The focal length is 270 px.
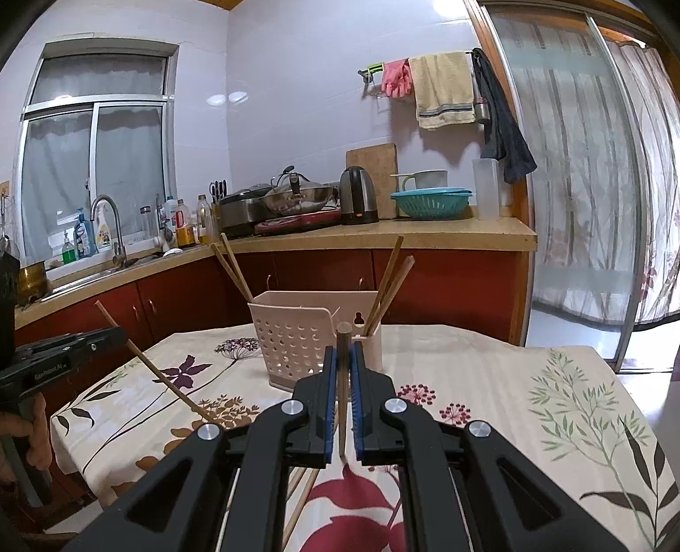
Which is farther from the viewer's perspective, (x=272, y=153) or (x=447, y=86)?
(x=272, y=153)

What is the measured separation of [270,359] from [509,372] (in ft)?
1.246

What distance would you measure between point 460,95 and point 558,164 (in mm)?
587

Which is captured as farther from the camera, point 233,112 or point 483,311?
point 233,112

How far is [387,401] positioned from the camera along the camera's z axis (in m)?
0.077

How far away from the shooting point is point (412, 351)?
0.471 m

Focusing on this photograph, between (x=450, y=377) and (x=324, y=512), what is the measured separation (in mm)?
275

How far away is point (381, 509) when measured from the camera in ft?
0.599

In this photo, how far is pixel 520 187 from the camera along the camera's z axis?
0.857m

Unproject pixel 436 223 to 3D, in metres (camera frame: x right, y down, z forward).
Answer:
(0.304, -0.167, 0.804)

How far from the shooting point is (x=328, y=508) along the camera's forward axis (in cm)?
18.9

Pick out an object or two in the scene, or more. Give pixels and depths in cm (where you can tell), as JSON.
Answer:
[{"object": "glass sliding door", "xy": [583, 188]}, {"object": "holder", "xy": [304, 338], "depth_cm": 35.2}]

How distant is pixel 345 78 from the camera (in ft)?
3.707

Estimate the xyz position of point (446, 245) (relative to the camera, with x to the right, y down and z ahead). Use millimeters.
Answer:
(238, -71, 574)

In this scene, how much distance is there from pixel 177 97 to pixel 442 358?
2028 millimetres

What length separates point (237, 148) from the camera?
1642 mm

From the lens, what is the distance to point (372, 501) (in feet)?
0.638

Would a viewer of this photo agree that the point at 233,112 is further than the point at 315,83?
Yes
